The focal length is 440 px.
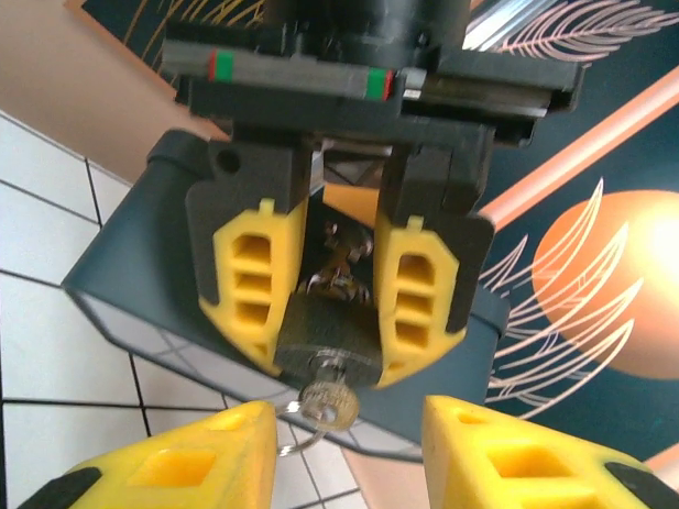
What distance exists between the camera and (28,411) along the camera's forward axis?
0.251 metres

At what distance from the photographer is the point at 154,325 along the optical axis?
145 millimetres

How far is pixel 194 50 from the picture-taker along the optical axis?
9.8 centimetres

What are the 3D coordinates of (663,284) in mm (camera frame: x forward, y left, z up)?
(495, -371, -34)

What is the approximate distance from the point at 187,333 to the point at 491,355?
121mm

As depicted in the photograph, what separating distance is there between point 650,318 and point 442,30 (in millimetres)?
526

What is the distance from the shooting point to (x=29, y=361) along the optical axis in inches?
10.71

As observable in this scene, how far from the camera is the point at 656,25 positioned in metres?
0.575

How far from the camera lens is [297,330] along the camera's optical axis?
0.411 feet

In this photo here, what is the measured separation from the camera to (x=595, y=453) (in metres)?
0.064

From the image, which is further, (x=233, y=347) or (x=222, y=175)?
(x=233, y=347)

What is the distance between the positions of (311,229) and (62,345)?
0.241m

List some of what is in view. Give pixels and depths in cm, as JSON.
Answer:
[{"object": "painted box", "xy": [129, 278], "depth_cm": 14.5}]

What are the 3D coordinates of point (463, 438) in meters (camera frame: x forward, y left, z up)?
(0.070, -0.020, -0.030)

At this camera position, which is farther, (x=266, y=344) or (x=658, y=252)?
(x=658, y=252)

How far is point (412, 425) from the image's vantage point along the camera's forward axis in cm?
15.9

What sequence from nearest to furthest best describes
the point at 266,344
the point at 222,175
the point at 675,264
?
the point at 222,175
the point at 266,344
the point at 675,264

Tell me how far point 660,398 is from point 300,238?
20.02 inches
